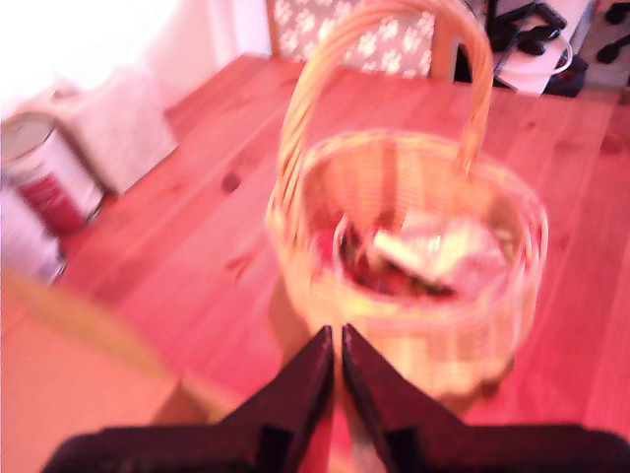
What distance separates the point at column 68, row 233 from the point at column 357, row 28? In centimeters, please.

Approx. 47.2 cm.

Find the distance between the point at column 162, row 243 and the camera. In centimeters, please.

Approx. 51.7 cm.

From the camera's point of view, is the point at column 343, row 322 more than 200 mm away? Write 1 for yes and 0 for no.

1

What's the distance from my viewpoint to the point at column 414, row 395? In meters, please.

Approx. 0.089 m.

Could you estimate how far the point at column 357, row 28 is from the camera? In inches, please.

Approx. 8.9 in.

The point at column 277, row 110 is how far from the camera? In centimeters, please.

Approx. 67.3 cm.

